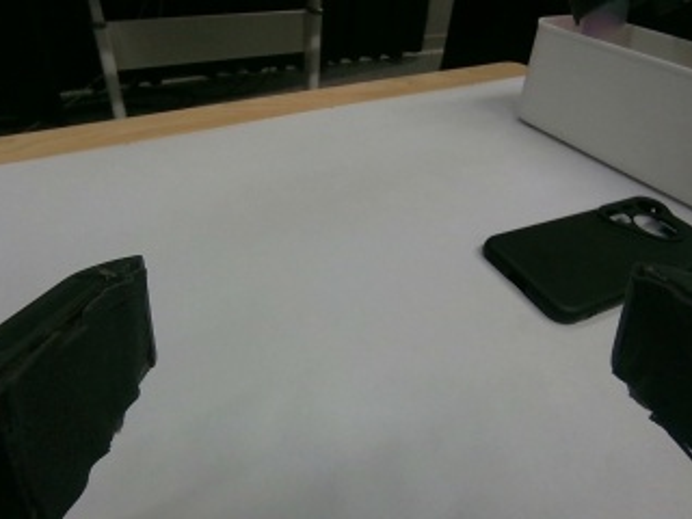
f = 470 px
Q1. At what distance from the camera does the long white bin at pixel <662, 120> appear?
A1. The long white bin at pixel <662, 120> has a depth from the camera of 14.7 inches.

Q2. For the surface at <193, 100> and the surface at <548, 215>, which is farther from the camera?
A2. Of the surface at <193, 100> and the surface at <548, 215>, the more distant from the viewpoint is the surface at <193, 100>.

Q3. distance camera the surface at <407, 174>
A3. The camera is separated from the surface at <407, 174> by 15.2 inches.

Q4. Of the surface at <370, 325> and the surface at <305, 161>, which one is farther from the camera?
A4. Comparing the surface at <305, 161> with the surface at <370, 325>, the object at greater depth is the surface at <305, 161>.

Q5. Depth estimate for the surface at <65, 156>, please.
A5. Seen from the camera, the surface at <65, 156> lies at a depth of 14.1 inches.

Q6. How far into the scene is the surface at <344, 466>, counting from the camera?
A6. Seen from the camera, the surface at <344, 466> lies at a depth of 7.6 inches.

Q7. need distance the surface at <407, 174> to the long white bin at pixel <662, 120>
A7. The real-world distance between the surface at <407, 174> and the long white bin at pixel <662, 120> is approximately 8.1 inches.

